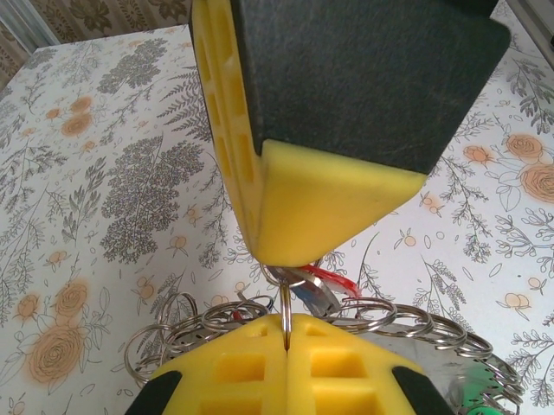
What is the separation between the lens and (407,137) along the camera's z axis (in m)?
0.06

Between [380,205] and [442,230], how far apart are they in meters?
0.21

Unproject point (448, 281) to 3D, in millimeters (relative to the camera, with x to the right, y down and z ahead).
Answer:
(117, 51, 232)

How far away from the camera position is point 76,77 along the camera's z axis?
48.6 centimetres

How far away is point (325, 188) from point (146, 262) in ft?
0.85

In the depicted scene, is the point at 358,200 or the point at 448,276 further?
the point at 448,276

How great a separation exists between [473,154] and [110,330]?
32.9cm

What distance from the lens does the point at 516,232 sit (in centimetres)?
24.3

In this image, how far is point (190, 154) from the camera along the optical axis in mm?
351

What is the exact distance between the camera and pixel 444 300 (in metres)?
0.23

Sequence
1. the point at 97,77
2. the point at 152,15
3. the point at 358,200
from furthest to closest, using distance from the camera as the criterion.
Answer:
the point at 152,15 > the point at 97,77 > the point at 358,200

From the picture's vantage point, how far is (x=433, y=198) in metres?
0.27

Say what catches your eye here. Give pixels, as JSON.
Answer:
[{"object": "red-tagged key", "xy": [339, 284]}, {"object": "thin wire ring", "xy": [284, 303]}]

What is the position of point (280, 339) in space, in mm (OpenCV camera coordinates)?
(0, 30, 76)

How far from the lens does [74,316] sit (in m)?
0.27

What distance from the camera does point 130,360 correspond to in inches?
9.43

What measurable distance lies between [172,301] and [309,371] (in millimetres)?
218
